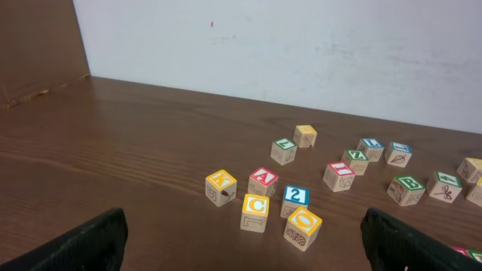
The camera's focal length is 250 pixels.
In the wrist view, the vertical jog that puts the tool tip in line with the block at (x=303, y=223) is 0.131 metres down.
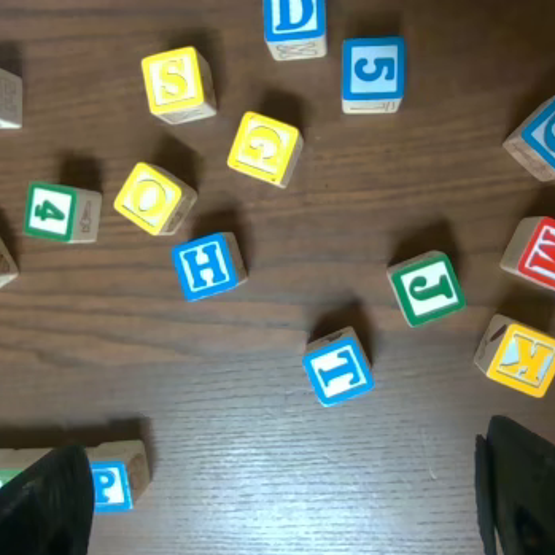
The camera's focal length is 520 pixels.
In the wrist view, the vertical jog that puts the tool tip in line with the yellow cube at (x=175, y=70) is 0.061 metres up.
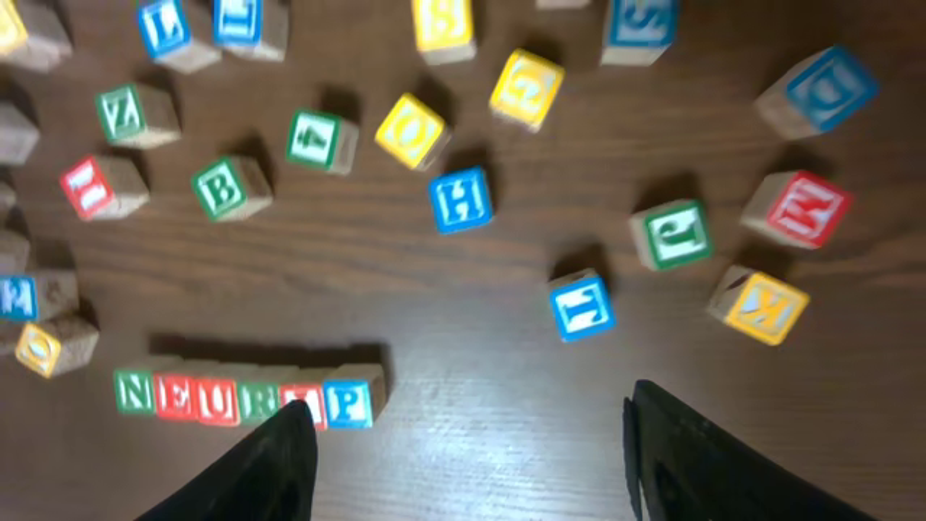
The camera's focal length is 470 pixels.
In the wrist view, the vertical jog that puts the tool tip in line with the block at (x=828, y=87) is 0.053 metres up.
